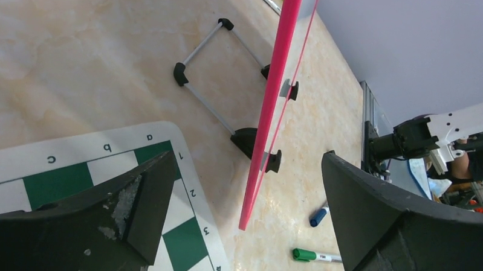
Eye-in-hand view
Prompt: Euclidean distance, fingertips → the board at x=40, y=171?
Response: 13.5 centimeters

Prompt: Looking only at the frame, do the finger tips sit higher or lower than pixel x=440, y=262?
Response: higher

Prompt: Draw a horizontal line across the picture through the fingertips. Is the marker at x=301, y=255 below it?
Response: yes

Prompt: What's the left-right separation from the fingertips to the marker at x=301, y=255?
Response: 6.9 centimeters to the right

